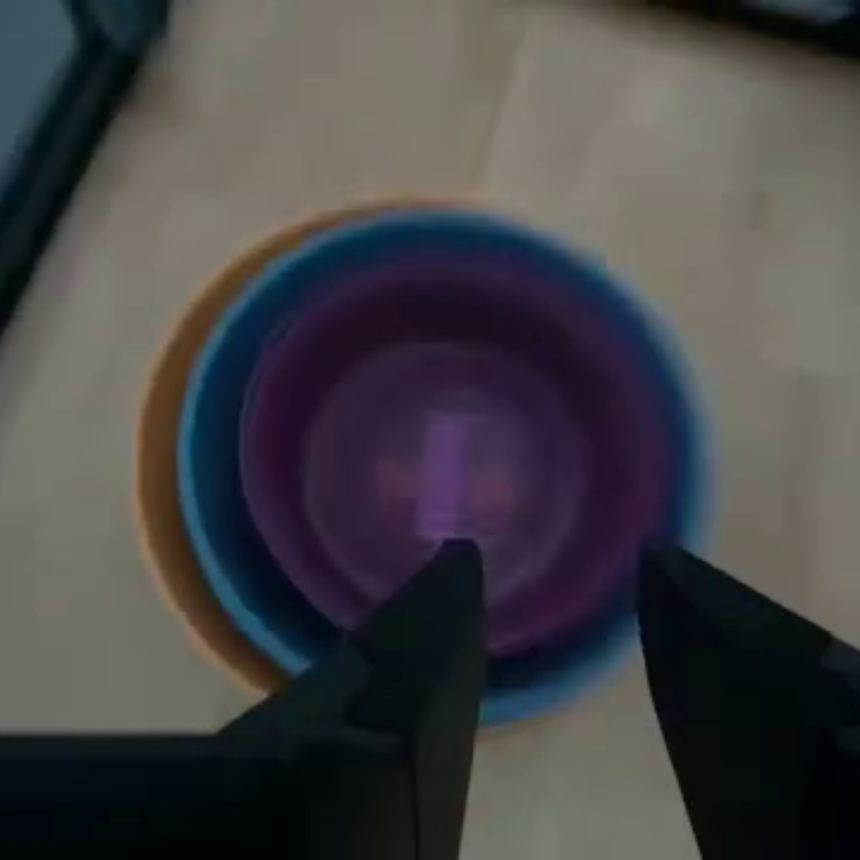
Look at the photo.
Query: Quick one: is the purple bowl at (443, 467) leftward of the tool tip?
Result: yes
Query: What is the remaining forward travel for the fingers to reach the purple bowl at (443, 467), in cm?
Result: 13.7 centimeters
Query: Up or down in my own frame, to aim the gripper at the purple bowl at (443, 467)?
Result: down
